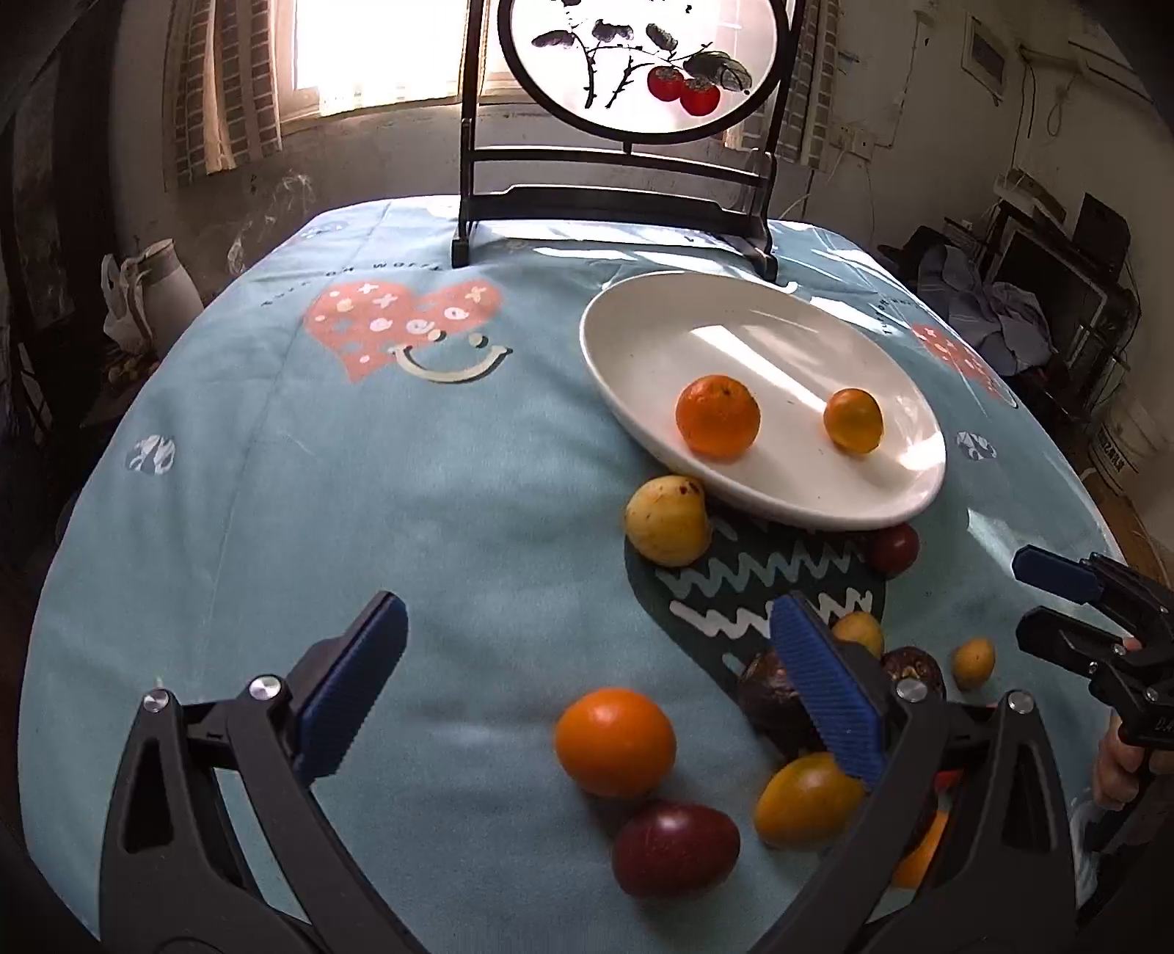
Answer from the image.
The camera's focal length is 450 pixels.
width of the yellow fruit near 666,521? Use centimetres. about 3.5 centimetres
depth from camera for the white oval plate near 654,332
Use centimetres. about 31.4 centimetres
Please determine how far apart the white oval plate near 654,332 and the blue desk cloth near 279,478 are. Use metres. about 0.261 metres
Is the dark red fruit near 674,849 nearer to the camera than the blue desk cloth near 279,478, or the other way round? the dark red fruit
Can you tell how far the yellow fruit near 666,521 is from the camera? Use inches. about 7.1 inches
